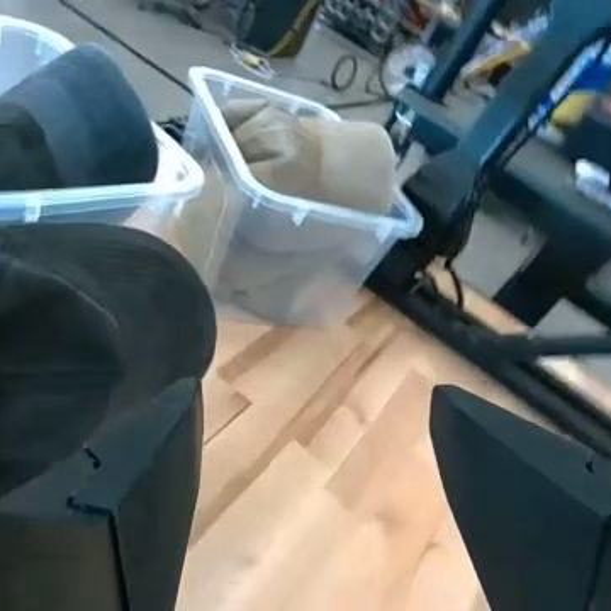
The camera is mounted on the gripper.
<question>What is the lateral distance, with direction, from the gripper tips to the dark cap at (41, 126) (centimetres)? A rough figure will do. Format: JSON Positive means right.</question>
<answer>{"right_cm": -18}</answer>
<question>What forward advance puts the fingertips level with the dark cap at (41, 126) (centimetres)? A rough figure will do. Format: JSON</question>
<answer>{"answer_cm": 31}</answer>
